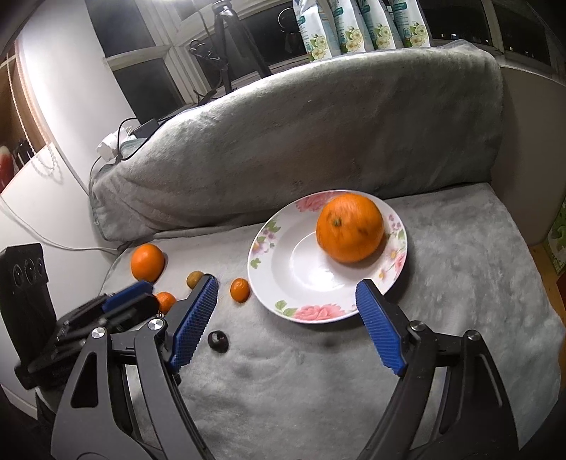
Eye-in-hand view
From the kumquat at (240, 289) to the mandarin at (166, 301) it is 0.12m.
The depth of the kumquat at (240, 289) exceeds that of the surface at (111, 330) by 0.15m.
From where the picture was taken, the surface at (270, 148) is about 0.25m away.
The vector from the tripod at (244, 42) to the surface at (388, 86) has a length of 0.22m.
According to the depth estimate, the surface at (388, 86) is 0.18m from the camera.
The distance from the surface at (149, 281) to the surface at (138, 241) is 0.20m.
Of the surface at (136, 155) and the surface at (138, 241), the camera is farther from the surface at (138, 241).
